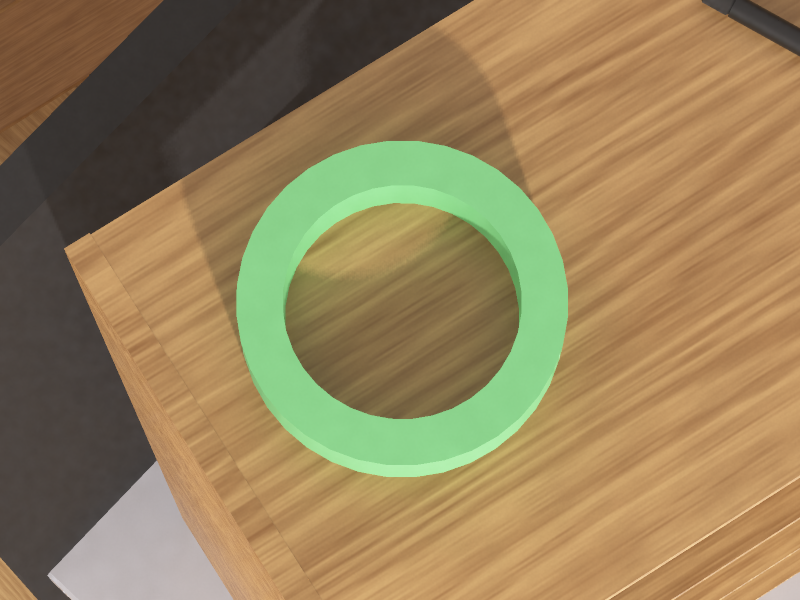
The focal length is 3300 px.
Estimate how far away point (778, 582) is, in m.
1.655
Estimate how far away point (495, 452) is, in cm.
106.1
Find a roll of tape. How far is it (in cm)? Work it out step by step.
Pixel: (382, 185)
Endpoints: (402, 141), (402, 476)
Span in pixels = 476 - 141 = 335 px
Real span: about 10.7 cm
Distance = focal length * real span / span in pixels = 3300 * 10.7 / 335 = 105.4 cm
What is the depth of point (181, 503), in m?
1.529
